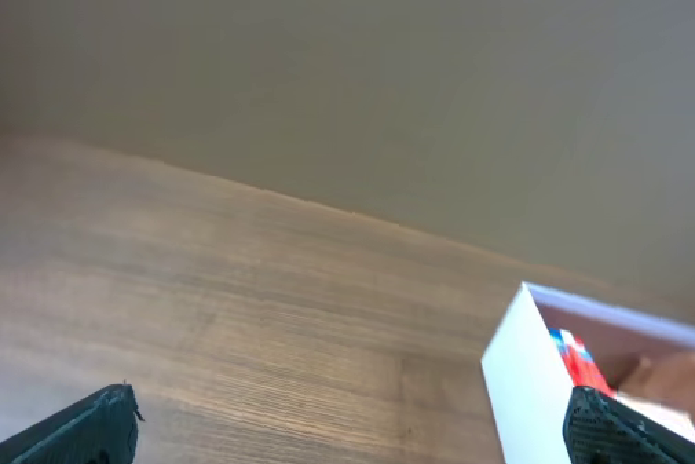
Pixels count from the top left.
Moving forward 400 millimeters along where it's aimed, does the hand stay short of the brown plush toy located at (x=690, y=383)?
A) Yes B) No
B)
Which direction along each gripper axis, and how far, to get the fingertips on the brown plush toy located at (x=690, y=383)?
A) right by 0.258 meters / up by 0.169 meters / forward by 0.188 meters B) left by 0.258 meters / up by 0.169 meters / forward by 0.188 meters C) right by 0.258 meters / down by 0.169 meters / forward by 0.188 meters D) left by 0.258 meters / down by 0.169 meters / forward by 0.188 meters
C)
